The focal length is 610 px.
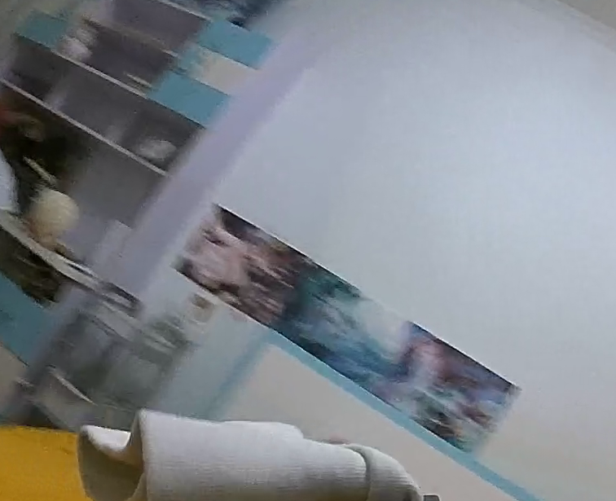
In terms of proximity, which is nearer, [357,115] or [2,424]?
[2,424]

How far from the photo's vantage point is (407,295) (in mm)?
1940

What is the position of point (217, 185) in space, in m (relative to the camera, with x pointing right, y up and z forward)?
(-0.329, 0.240, 2.191)

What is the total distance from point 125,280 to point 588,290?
1539 millimetres

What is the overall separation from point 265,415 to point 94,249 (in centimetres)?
78.7

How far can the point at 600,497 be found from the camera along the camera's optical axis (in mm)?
1590

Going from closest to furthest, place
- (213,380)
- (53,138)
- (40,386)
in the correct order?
(40,386) < (213,380) < (53,138)

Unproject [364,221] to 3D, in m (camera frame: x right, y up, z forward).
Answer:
(0.187, 0.096, 2.045)

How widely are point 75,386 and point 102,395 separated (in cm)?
10.7

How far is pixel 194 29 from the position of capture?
7.043 feet

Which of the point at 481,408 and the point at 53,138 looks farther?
the point at 53,138

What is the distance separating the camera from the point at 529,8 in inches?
87.62

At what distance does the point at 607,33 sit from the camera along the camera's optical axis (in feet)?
6.955

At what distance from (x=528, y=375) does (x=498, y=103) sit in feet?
3.242

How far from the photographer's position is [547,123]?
2.049 metres

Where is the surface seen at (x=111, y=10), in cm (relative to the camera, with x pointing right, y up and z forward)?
(-82.7, 100.5, 229.4)

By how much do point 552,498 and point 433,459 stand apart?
0.391m

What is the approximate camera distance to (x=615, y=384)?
170.6 cm

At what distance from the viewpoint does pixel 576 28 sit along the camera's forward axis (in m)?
2.164

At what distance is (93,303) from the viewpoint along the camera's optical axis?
1.707 metres

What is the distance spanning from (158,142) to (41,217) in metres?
0.498

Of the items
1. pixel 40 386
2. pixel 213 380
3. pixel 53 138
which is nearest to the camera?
pixel 40 386
